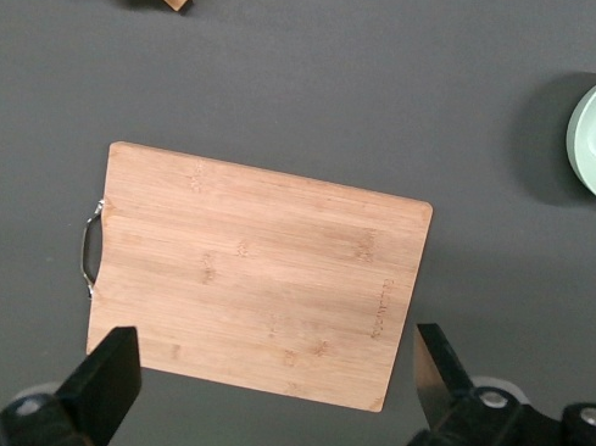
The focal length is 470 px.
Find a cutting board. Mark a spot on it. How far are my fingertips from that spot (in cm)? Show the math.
Where the fingertips would meet: at (278, 355), depth ≈ 16.4 cm
Cutting board: at (265, 280), depth ≈ 50.0 cm
Ahead = object depth − fingertip depth = 50.0 − 16.4 = 33.6 cm
Right of the fingertips ≈ -3.5 cm
Down from the fingertips ≈ 4.7 cm
Total distance = √(ahead² + right² + down²) = √(33.6² + (-3.5)² + 4.7²) = 34.1 cm
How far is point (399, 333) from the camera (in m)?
0.507
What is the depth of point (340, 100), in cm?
47.7
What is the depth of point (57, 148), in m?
0.490
